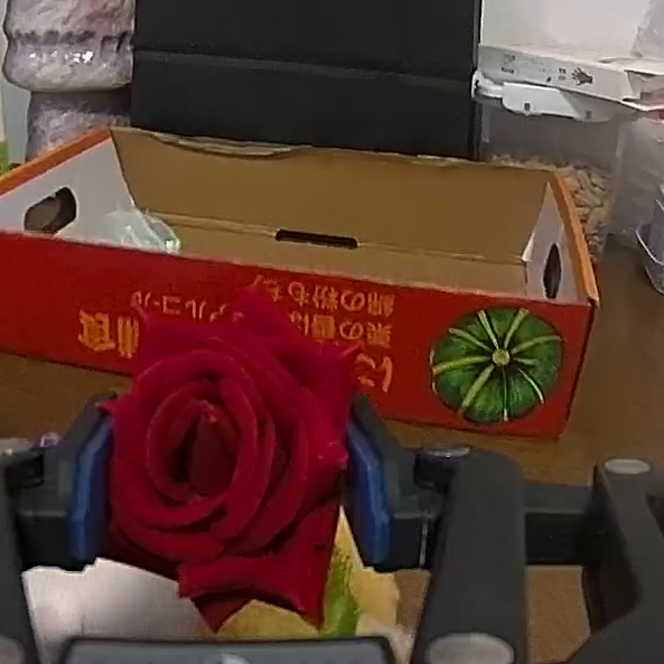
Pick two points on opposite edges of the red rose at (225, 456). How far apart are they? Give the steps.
Actual size ≈ 3.4 cm
Endpoints: (113, 441), (341, 472)
Size in the image = √((341 − 113)² + (472 − 441)²) = 230 px
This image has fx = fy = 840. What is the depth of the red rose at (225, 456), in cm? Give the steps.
Distance = focal length × actual size / size in the image = 840 × 3.4 / 230 = 12.4 cm
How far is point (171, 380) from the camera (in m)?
0.123
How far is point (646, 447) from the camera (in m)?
0.340
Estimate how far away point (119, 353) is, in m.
0.399
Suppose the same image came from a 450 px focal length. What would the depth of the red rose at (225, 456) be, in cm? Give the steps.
Distance = focal length × actual size / size in the image = 450 × 3.4 / 230 = 6.7 cm
